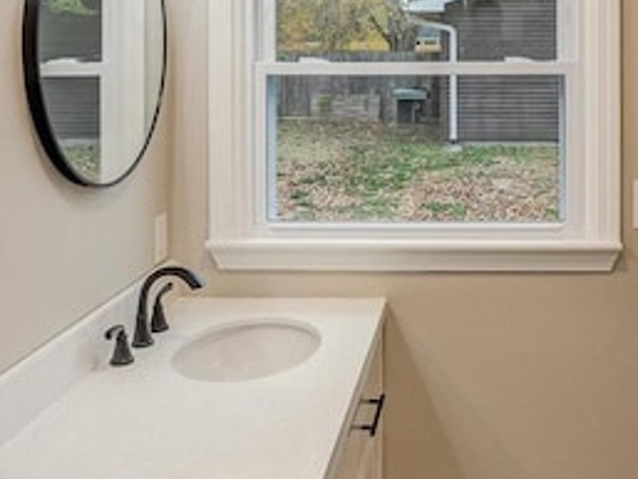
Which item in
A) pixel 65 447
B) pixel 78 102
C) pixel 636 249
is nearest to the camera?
pixel 65 447

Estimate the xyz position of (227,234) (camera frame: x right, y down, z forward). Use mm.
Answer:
(-242, -12, 2485)

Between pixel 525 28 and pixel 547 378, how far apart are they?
95cm

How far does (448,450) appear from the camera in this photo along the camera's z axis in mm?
2446

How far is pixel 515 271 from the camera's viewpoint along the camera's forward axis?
2390 mm

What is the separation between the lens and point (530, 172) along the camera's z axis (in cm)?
247

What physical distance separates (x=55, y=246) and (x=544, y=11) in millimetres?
1431

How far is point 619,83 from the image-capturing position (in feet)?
7.58

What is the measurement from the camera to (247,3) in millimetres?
2471

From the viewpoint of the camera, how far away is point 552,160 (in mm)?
2456

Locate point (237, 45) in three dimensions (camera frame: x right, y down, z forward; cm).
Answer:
(-21, -51, 246)

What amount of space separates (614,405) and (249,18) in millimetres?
1434

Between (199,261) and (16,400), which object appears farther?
(199,261)

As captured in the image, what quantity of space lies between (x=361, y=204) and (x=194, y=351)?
2.17 ft

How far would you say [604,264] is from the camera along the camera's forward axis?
2.34 meters

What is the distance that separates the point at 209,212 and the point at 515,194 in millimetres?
836

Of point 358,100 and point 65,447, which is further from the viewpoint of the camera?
point 358,100

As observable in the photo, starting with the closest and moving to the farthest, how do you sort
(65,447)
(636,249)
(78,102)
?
(65,447) < (78,102) < (636,249)

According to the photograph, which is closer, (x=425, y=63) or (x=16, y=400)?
(x=16, y=400)

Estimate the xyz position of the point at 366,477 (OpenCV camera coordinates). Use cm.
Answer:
(11, 53, 199)

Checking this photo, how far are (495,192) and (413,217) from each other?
238 mm

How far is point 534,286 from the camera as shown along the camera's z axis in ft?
7.84

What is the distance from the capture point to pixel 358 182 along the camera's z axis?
2534mm
